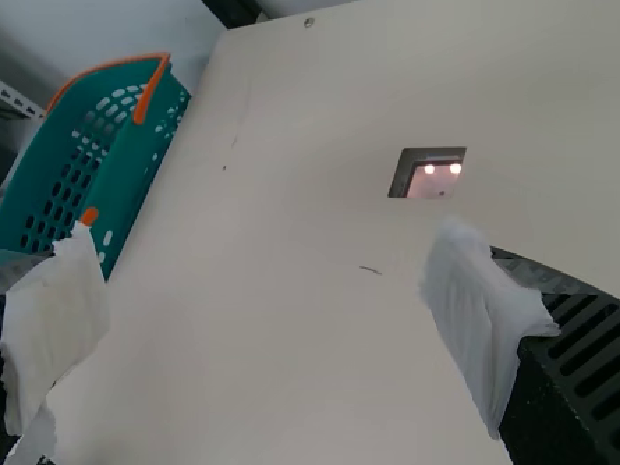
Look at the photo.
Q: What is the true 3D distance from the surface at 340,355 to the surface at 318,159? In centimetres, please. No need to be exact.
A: 21 cm.
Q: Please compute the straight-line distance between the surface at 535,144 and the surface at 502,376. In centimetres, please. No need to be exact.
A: 39 cm.
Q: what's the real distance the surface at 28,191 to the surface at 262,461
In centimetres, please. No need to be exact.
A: 63 cm.
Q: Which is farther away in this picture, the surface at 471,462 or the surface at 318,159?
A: The surface at 318,159.
